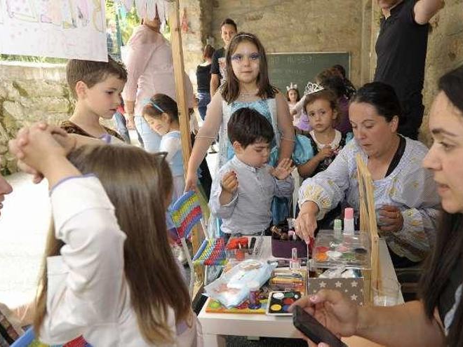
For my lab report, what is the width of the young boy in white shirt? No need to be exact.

Just about 34 cm.

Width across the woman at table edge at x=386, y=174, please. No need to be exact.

I'd put it at 53 cm.

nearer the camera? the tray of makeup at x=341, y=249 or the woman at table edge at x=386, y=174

It looks like the tray of makeup is nearer.

